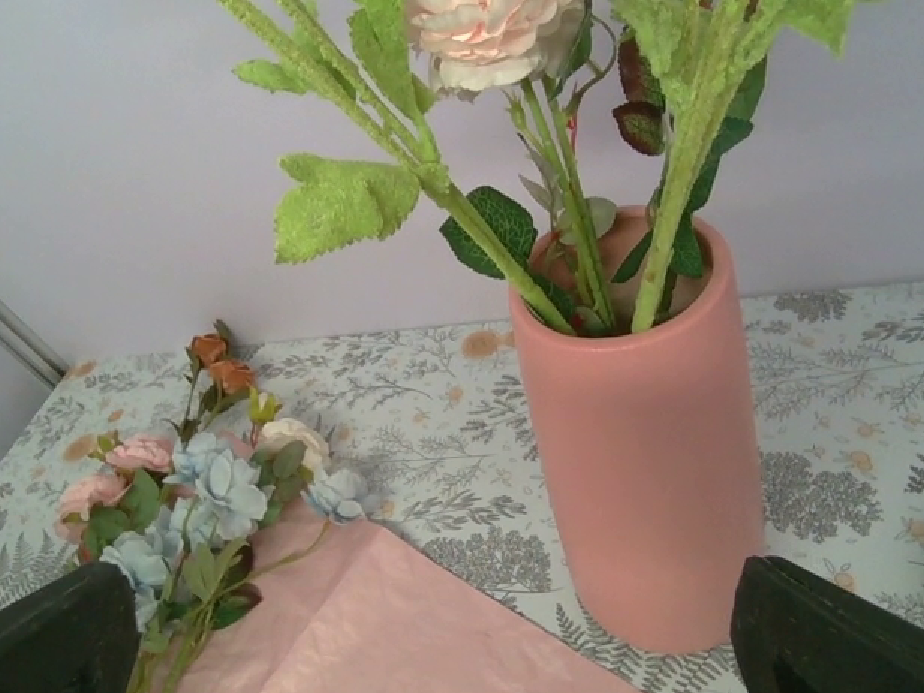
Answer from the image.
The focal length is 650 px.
If the image gets a direction arrow showing which way the vase must move to reach the gripper, does it point right or left?
left
Listing them right to left as the camera sees them, which should I name first, the fuzzy green leaf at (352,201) or the vase?
the vase
